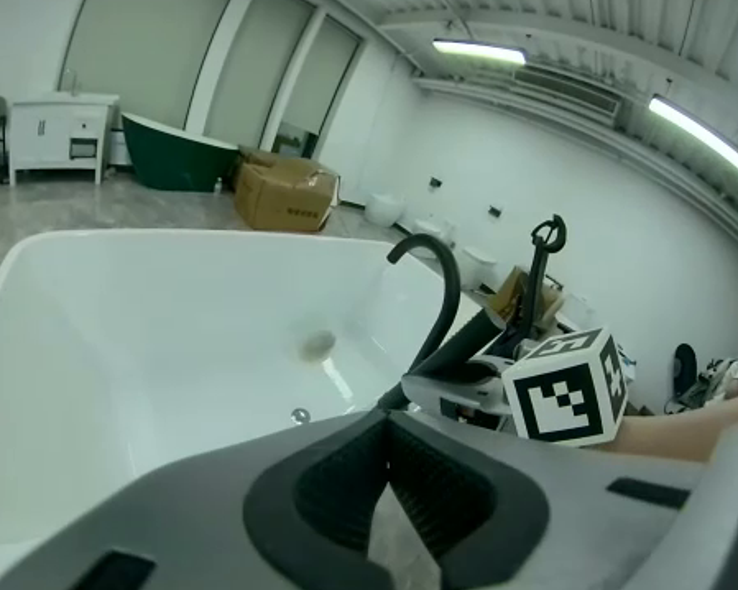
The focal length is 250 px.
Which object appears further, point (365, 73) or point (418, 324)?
point (365, 73)

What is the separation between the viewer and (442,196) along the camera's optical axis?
371.4 cm

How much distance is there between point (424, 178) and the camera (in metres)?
3.894

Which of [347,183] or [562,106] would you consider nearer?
[562,106]

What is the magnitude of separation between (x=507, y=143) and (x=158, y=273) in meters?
4.042

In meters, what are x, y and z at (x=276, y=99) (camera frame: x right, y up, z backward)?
(-1.225, 2.518, -2.638)

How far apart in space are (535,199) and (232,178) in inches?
150.04

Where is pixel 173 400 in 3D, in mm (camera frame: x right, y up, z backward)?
(-651, -347, -680)

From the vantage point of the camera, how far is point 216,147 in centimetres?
213.5

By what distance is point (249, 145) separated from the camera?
9.480 feet

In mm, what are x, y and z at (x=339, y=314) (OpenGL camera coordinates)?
(-145, -96, -1207)

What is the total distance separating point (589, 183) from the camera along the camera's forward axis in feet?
7.474

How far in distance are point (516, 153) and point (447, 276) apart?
3.720m

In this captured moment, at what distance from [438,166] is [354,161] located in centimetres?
138.7

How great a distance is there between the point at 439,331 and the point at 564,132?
12.451ft

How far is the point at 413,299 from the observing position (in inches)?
47.07

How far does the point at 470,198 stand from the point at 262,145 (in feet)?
10.067

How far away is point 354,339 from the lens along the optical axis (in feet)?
4.142

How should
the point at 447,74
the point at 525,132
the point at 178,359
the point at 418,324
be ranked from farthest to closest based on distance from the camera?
the point at 447,74 > the point at 525,132 > the point at 418,324 > the point at 178,359

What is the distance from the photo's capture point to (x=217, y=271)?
737 mm

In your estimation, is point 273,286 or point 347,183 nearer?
point 273,286

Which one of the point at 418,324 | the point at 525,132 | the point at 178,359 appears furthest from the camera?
the point at 525,132

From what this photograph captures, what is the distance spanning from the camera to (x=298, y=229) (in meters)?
2.371
